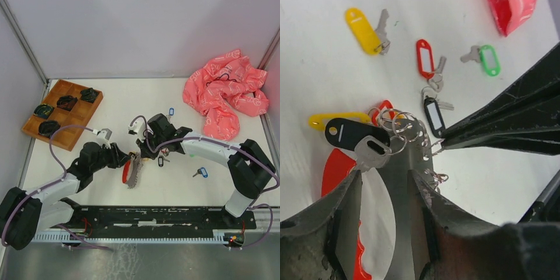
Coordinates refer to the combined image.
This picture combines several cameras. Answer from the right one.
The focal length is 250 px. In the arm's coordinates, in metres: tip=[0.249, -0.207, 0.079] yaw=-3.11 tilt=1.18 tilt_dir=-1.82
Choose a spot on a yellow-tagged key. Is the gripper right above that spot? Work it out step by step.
Yellow-tagged key: at (365, 27)
Where the gripper would land: (335, 181)
Error right in the picture ≈ 0.021 m
Error up in the picture ≈ 0.148 m
Picture right, in the arm's axes = (cos(yaw), sin(yaw)) = (cos(-3.11), sin(-3.11)) = (-1.000, -0.032)
Picture up, in the arm's axes = (-sin(yaw), cos(yaw)) = (0.032, -1.000)
Move = error right × picture right + error up × picture up = 0.021 × (-1.000, -0.032) + 0.148 × (0.032, -1.000) = (-0.016, -0.149) m
New position = tip + move = (0.249, -0.207) + (-0.016, -0.149) = (0.233, -0.356) m
Distance to move = √((-0.016)² + (-0.149)²) = 0.150 m
Lined up (within 0.02 m)? 0.150 ≥ 0.02, so no
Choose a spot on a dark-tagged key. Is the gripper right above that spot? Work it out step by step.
Dark-tagged key: at (435, 116)
Where the gripper would land: (335, 181)
Error right in the picture ≈ 0.116 m
Error up in the picture ≈ 0.076 m
Picture right, in the arm's axes = (cos(yaw), sin(yaw)) = (cos(-3.11), sin(-3.11)) = (-1.000, -0.032)
Picture up, in the arm's axes = (-sin(yaw), cos(yaw)) = (0.032, -1.000)
Move = error right × picture right + error up × picture up = 0.116 × (-1.000, -0.032) + 0.076 × (0.032, -1.000) = (-0.114, -0.080) m
New position = tip + move = (0.249, -0.207) + (-0.114, -0.080) = (0.135, -0.287) m
Distance to move = √((-0.114)² + (-0.080)²) = 0.139 m
Lined up (within 0.02 m)? 0.139 ≥ 0.02, so no
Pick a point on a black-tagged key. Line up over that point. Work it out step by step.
Black-tagged key: at (347, 134)
Where the gripper would land: (335, 181)
Error right in the picture ≈ -0.009 m (as if seen from straight overhead; perspective puts the point's pixel right of the landing spot)
Error up in the picture ≈ 0.031 m
Picture right, in the arm's axes = (cos(yaw), sin(yaw)) = (cos(-3.11), sin(-3.11)) = (-1.000, -0.032)
Picture up, in the arm's axes = (-sin(yaw), cos(yaw)) = (0.032, -1.000)
Move = error right × picture right + error up × picture up = -0.009 × (-1.000, -0.032) + 0.031 × (0.032, -1.000) = (0.010, -0.031) m
New position = tip + move = (0.249, -0.207) + (0.010, -0.031) = (0.259, -0.238) m
Distance to move = √(0.010² + (-0.031)²) = 0.033 m
Lined up to begin with (within 0.02 m)? 0.033 ≥ 0.02, so no
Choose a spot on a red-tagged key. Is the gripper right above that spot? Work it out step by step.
Red-tagged key: at (426, 59)
Where the gripper would land: (335, 181)
Error right in the picture ≈ 0.104 m
Error up in the picture ≈ 0.144 m
Picture right, in the arm's axes = (cos(yaw), sin(yaw)) = (cos(-3.11), sin(-3.11)) = (-1.000, -0.032)
Picture up, in the arm's axes = (-sin(yaw), cos(yaw)) = (0.032, -1.000)
Move = error right × picture right + error up × picture up = 0.104 × (-1.000, -0.032) + 0.144 × (0.032, -1.000) = (-0.099, -0.147) m
New position = tip + move = (0.249, -0.207) + (-0.099, -0.147) = (0.150, -0.354) m
Distance to move = √((-0.099)² + (-0.147)²) = 0.177 m
Lined up (within 0.02 m)? 0.177 ≥ 0.02, so no
